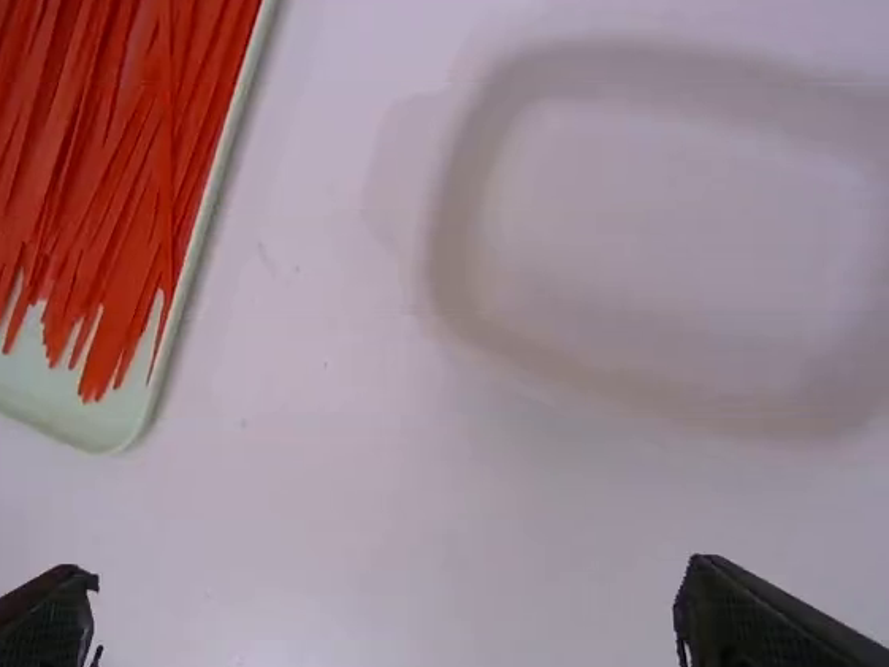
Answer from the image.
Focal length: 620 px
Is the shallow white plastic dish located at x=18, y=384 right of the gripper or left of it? Pretty sure it's left.
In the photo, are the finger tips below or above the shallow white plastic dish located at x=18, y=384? In the photo, the finger tips are below the shallow white plastic dish located at x=18, y=384.
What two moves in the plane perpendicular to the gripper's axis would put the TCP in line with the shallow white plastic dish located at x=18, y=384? Move the gripper 204 mm left and 84 mm down.
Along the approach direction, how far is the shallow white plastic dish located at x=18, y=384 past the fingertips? 232 mm more.
